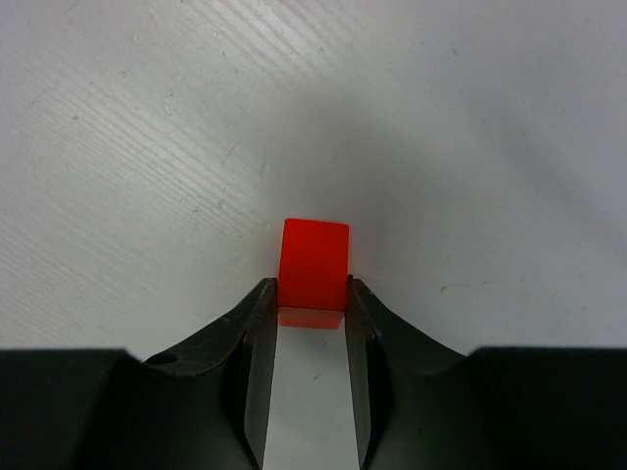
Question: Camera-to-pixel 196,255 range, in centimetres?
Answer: 15.3 cm

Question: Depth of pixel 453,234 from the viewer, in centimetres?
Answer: 15.4 cm

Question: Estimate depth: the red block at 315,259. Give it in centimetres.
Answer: 13.8 cm

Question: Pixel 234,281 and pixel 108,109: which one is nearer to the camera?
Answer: Pixel 108,109

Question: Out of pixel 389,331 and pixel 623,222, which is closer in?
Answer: Pixel 389,331

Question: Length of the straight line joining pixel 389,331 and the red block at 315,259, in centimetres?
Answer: 5.2 cm

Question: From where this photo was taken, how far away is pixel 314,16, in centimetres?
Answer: 12.7 cm

